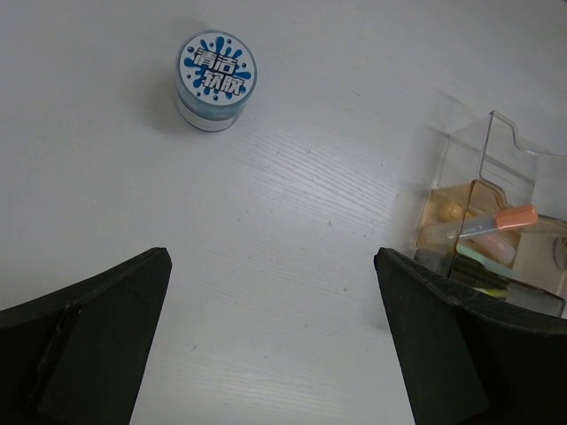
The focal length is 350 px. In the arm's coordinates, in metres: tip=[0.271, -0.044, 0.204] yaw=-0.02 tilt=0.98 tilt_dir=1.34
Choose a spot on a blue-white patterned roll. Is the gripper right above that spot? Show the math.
Blue-white patterned roll: pixel (215, 83)
Where the gripper would land: (221, 246)
Gap right in the image ≈ -0.014 m
Gap up in the image ≈ 0.129 m
Image right, in the arm's axes = (cos(yaw), sin(yaw)) = (cos(-0.02), sin(-0.02)) = (1.000, -0.020)
Image up, in the arm's axes = (-sin(yaw), cos(yaw)) = (0.020, 1.000)
Move = gap right · image right + gap up · image up = -0.014 · (1.000, -0.020) + 0.129 · (0.020, 1.000) = (-0.011, 0.129) m
Target = tip + move = (0.271, -0.044) + (-0.011, 0.129) = (0.260, 0.085) m
Length of the move = √((-0.011)² + 0.129²) = 0.129 m
Lined up (within 0.02 m)? 0.129 ≥ 0.02, so no
